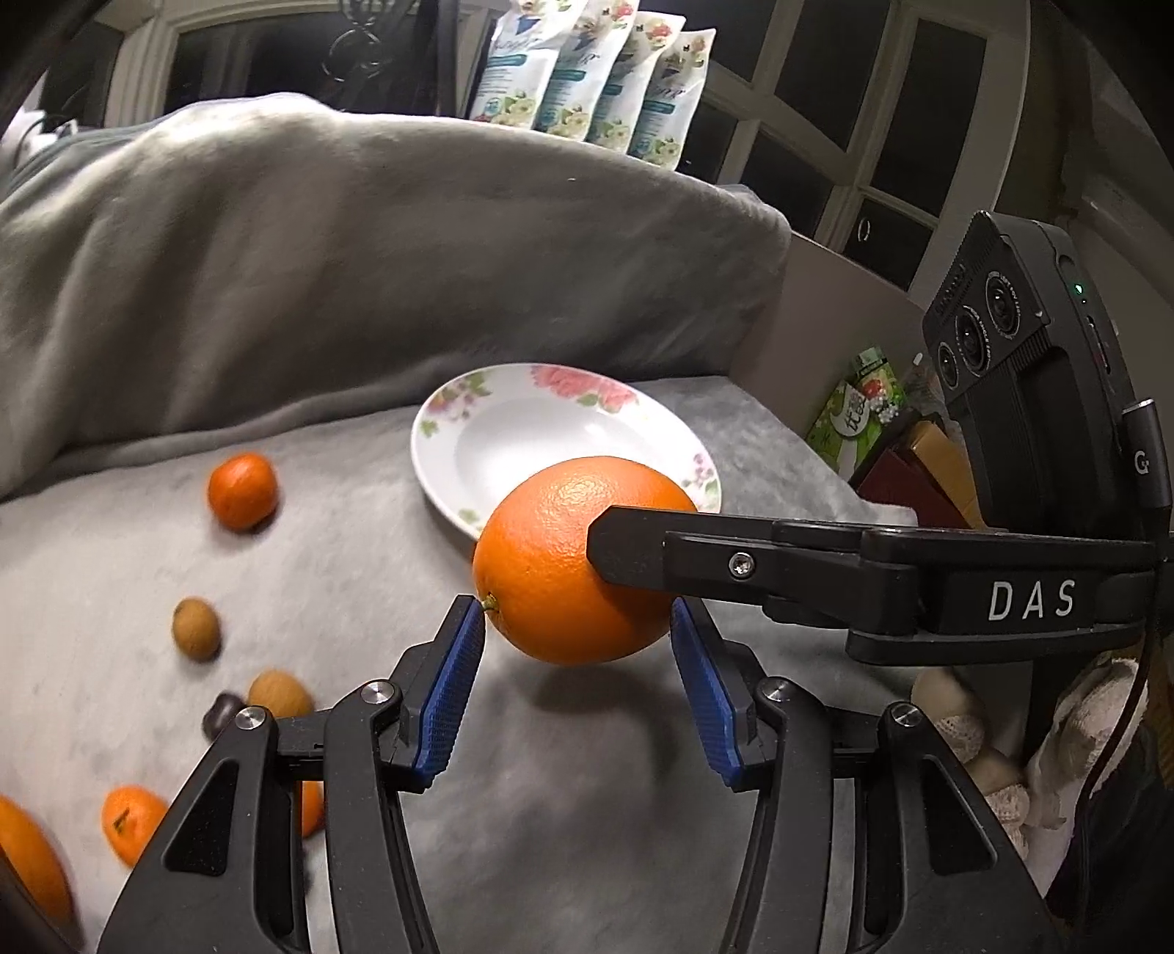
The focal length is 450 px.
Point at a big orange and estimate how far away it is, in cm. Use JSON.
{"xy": [540, 591], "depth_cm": 11.4}
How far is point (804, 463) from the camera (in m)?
0.365
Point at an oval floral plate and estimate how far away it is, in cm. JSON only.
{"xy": [495, 425], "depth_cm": 27.7}
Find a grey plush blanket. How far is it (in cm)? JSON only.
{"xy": [218, 276], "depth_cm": 16.9}
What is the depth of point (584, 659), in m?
0.121
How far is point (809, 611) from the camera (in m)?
0.076
